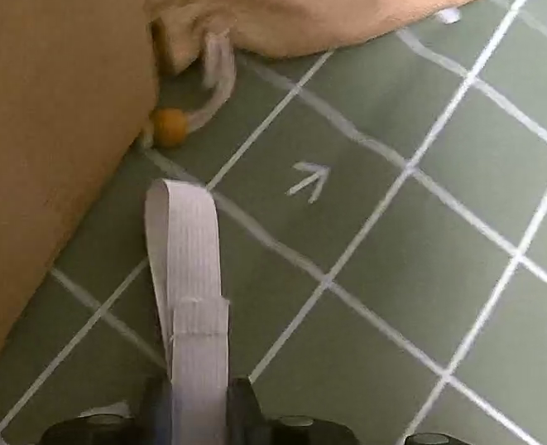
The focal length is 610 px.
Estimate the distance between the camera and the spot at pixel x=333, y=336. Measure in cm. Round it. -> 19 cm
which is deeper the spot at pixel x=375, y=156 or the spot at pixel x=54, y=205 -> the spot at pixel x=375, y=156
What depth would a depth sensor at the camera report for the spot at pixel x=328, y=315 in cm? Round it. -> 19 cm
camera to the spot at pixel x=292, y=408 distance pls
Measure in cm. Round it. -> 18 cm
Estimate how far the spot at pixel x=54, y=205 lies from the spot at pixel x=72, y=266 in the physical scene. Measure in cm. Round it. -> 3 cm
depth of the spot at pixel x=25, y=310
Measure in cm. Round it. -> 17 cm
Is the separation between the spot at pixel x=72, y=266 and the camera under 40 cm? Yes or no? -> yes
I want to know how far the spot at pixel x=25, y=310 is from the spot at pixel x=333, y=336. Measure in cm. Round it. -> 9 cm
